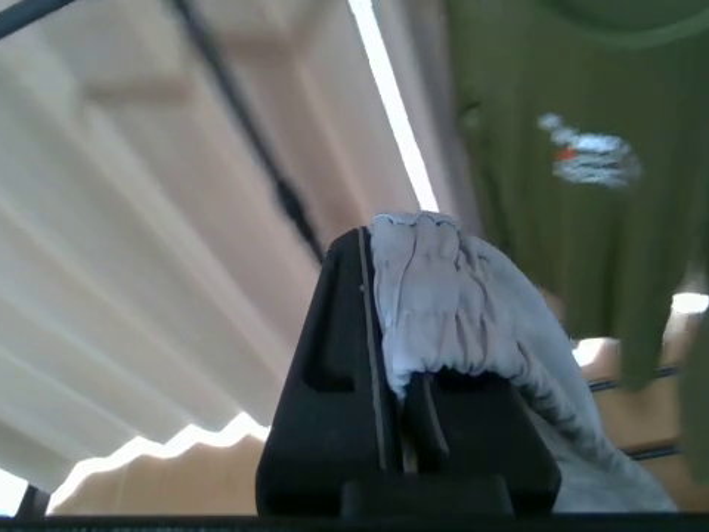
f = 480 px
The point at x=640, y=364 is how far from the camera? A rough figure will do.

around 0.65m

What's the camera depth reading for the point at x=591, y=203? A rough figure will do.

around 0.57m

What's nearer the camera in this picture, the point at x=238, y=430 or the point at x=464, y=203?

the point at x=464, y=203

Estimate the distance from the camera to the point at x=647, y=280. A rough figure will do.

around 0.56m

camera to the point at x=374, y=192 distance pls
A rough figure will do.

around 0.72m

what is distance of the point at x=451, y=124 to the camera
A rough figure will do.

around 0.66m

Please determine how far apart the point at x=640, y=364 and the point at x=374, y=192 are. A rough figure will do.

around 0.44m

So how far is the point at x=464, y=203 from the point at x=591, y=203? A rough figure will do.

around 0.22m

